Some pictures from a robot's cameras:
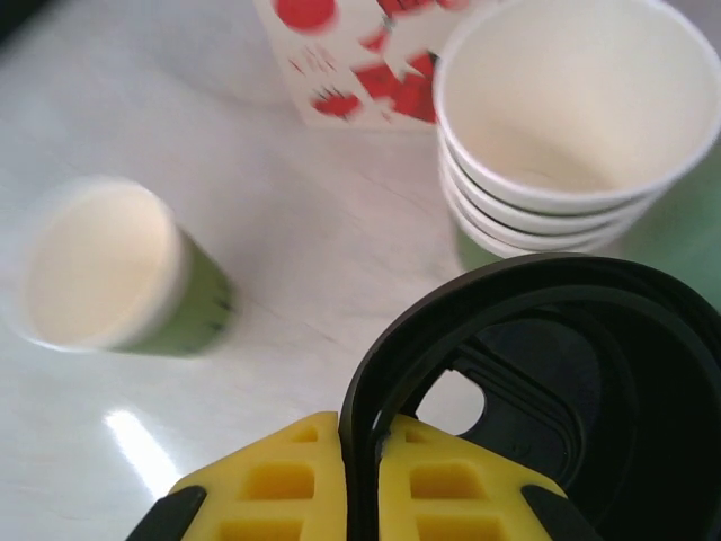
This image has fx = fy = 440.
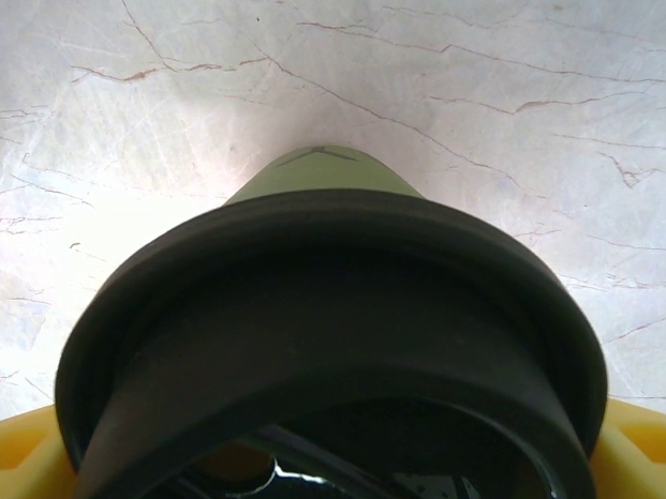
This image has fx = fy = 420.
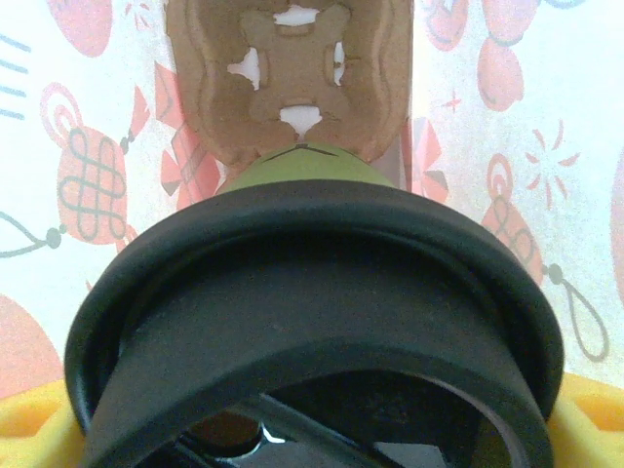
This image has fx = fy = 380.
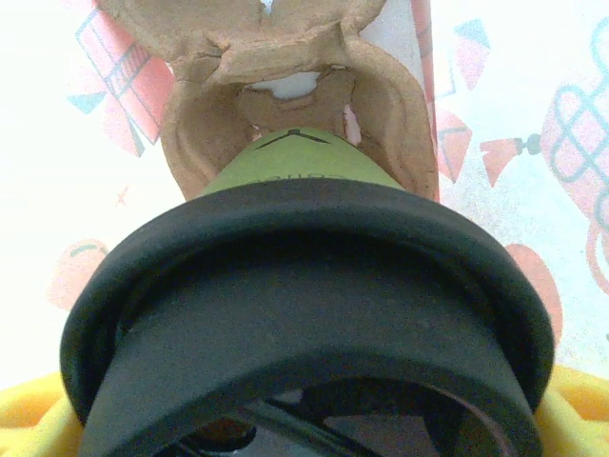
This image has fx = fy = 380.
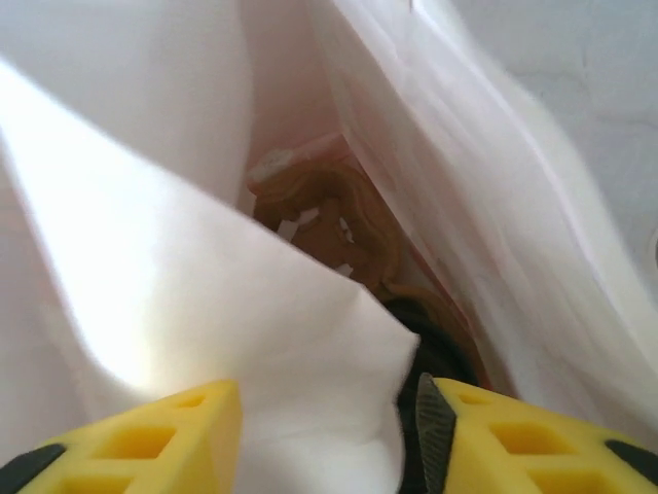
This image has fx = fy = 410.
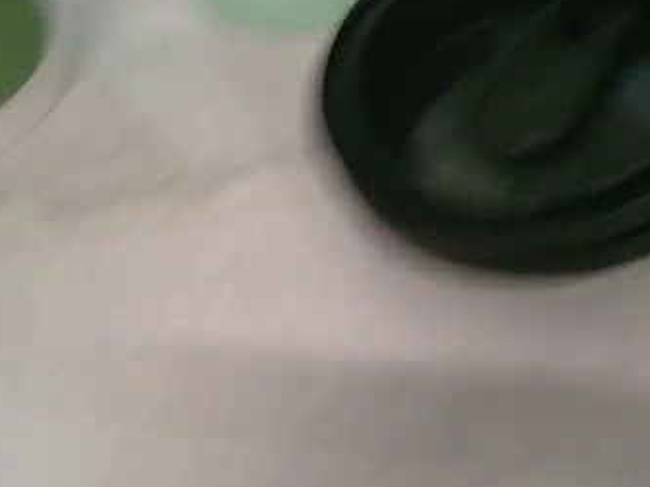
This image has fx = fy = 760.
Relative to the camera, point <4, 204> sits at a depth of 21.2 centimeters.
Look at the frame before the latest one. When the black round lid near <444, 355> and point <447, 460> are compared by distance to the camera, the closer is point <447, 460>.
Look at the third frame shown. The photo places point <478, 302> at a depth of 6.2 centimeters.
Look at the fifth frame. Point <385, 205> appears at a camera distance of 27.4 centimeters.
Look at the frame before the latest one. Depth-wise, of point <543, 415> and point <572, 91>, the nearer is point <543, 415>.
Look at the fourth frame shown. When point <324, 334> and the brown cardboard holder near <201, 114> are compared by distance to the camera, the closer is point <324, 334>.
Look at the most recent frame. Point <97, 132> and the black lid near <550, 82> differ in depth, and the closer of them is the black lid near <550, 82>.
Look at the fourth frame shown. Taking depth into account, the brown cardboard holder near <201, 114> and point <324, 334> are 12.8 centimeters apart.
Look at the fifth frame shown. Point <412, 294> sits 26.1 centimeters from the camera.
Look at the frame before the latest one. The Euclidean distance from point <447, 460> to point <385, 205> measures 21.3 centimeters.
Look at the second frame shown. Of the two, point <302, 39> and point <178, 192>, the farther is point <178, 192>.
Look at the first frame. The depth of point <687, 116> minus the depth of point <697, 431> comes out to 4.4 centimeters.
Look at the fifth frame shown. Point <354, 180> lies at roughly 28.1 centimeters from the camera.
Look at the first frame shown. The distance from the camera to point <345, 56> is 27.1 centimeters.
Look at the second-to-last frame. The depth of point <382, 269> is 28.2 centimeters.
